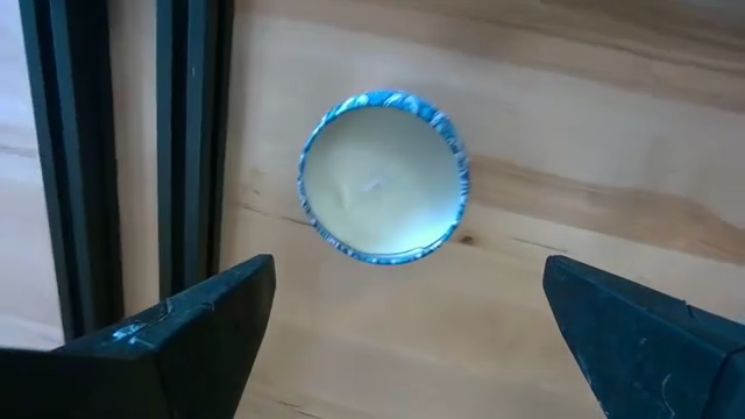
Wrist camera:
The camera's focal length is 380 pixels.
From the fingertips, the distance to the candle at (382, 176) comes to 3.9 cm.
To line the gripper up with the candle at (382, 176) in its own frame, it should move 0.8 cm left and 2.3 cm up.
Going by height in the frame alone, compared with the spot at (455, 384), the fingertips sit higher.
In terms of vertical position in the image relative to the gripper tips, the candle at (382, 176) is further up.
